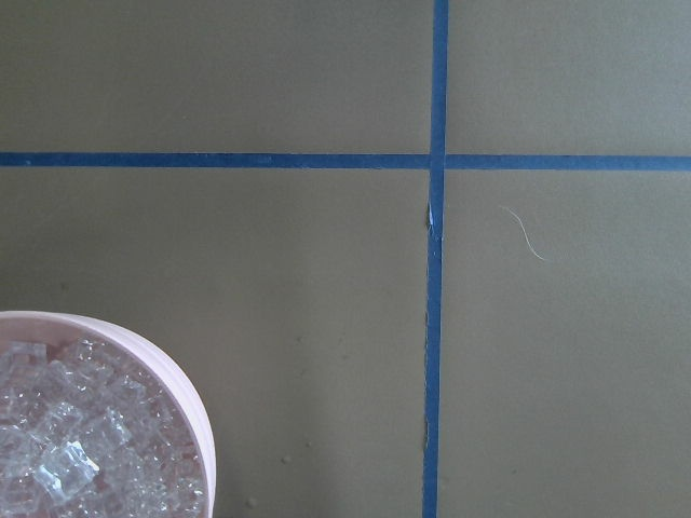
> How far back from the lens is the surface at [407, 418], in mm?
361 mm
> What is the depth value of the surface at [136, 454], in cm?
31.6 cm
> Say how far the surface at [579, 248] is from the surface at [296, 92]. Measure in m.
0.228 m
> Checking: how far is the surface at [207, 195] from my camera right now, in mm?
355 mm
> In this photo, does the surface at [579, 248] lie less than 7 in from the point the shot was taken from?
Nope
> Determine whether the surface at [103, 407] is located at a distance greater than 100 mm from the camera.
Yep
